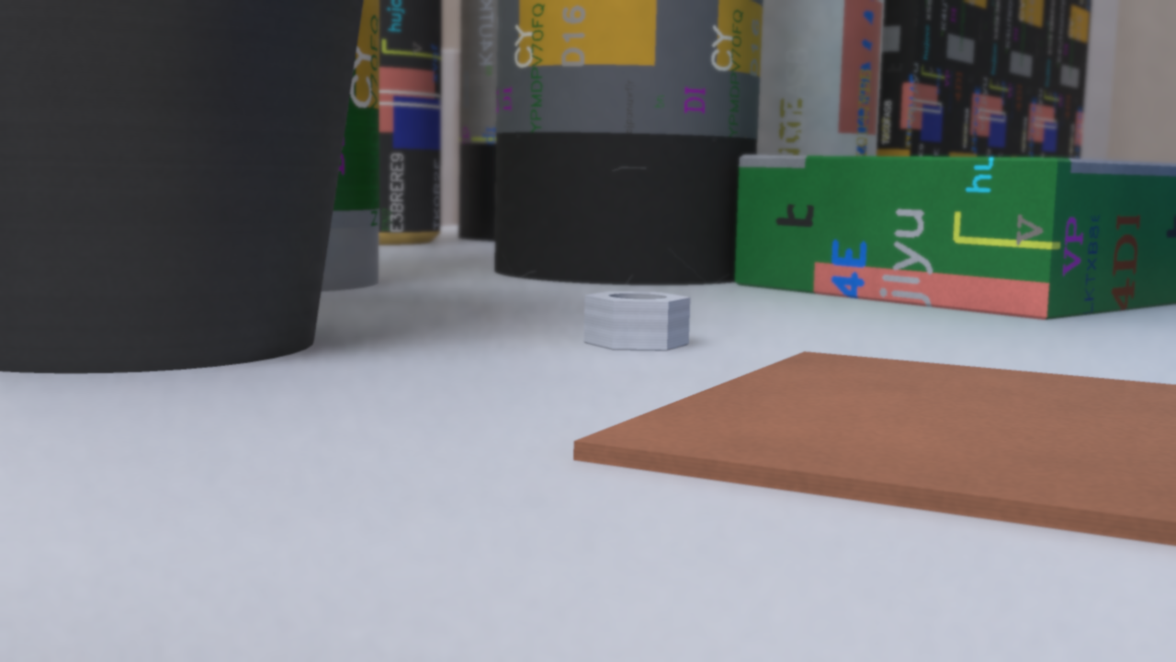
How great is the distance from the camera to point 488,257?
420 mm

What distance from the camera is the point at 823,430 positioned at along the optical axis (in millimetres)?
138

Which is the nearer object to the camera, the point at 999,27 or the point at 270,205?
the point at 270,205

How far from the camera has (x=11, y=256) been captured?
6.74 inches

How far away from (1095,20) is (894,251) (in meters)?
2.873

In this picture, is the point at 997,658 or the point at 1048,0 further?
the point at 1048,0

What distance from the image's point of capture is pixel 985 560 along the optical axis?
0.327 feet

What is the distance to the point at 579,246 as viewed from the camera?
1.090ft

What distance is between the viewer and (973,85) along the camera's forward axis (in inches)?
19.78

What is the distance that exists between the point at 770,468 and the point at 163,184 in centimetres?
9.9

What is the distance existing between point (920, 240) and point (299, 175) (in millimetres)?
160

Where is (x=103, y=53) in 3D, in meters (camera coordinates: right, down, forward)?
(-0.064, -0.037, 0.165)

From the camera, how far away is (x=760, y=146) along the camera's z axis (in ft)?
1.376

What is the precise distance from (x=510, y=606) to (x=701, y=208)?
256mm

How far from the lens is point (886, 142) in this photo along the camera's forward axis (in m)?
0.462

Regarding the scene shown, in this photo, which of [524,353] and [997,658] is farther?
[524,353]

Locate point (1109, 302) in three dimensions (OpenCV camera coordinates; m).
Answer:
(0.121, -0.006, 0.288)
